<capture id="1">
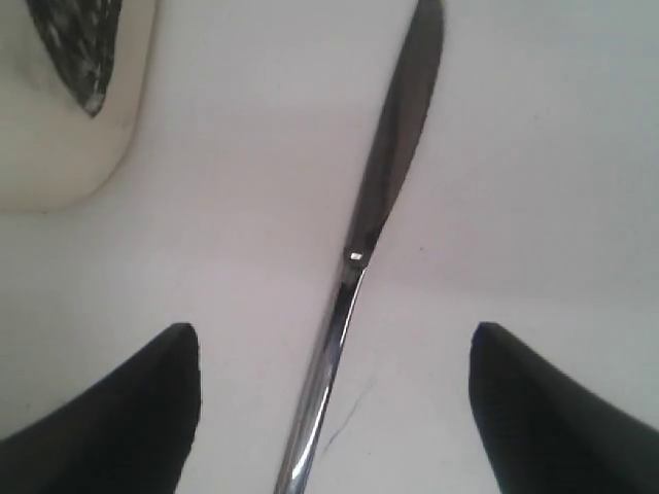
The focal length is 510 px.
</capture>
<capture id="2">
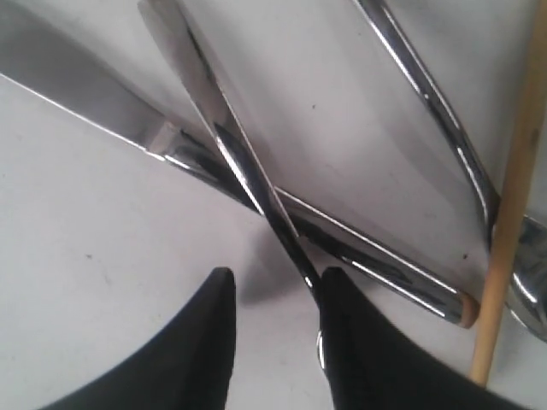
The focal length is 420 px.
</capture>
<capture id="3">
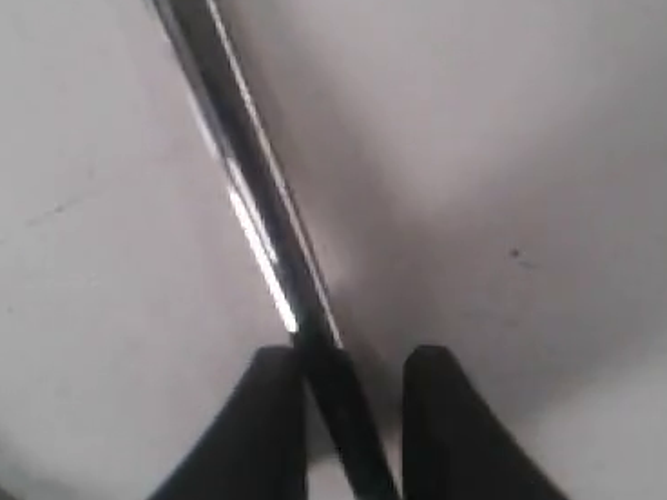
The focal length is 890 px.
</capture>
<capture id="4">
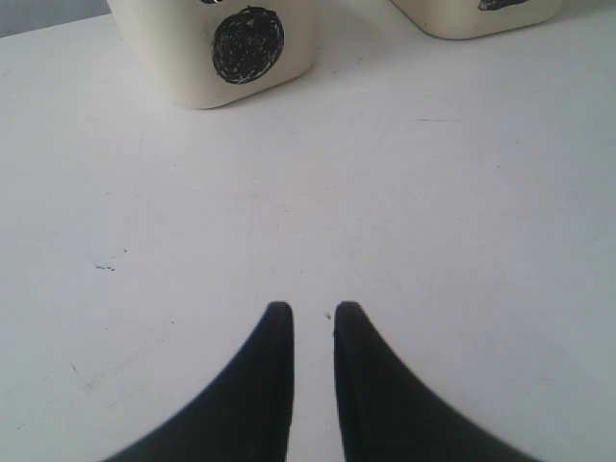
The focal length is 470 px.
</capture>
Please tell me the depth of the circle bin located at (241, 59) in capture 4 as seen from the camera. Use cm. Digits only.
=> 40.0
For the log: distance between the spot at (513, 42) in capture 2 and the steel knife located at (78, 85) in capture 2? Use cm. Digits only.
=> 12.6
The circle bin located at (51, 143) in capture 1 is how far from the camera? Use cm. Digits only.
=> 18.2
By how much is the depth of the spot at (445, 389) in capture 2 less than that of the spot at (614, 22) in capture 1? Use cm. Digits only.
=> 11.7
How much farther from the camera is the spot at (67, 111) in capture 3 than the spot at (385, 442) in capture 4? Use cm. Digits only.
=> 5.2
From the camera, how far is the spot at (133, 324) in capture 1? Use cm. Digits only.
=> 23.1
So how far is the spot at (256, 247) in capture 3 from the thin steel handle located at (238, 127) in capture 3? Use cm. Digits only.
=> 1.6
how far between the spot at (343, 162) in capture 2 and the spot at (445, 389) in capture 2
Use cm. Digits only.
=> 7.2
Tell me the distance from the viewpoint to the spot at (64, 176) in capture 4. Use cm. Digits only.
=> 37.7
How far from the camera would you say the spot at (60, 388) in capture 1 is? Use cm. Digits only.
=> 23.8
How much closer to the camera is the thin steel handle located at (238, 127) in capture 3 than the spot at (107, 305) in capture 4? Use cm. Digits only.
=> 16.7
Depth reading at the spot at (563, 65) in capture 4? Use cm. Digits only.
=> 43.5
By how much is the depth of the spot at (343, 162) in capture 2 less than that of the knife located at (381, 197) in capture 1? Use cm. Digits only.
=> 7.2
